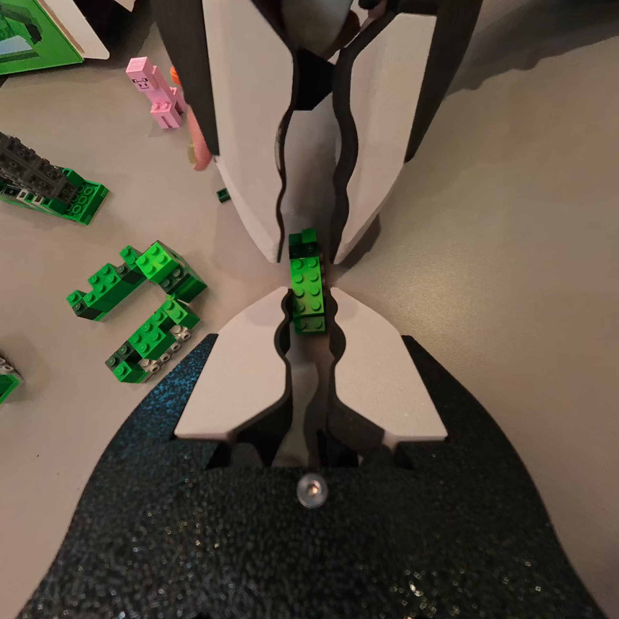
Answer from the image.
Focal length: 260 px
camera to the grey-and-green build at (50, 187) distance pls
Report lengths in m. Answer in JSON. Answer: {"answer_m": 0.179}
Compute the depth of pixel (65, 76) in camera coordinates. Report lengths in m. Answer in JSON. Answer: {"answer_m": 0.250}
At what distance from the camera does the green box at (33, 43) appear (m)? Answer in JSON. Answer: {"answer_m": 0.233}
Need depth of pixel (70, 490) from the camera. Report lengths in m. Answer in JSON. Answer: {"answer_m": 0.138}
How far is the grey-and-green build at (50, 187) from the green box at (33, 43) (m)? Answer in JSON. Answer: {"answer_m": 0.177}
